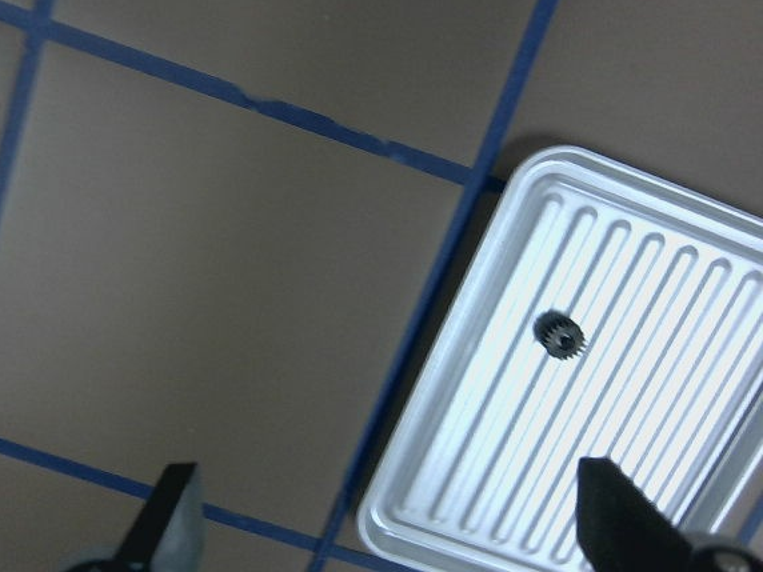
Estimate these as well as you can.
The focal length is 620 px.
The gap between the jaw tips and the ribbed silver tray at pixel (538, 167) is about 0.218 m.
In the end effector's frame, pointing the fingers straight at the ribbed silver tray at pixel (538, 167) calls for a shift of 0.093 m right and 0.083 m up.
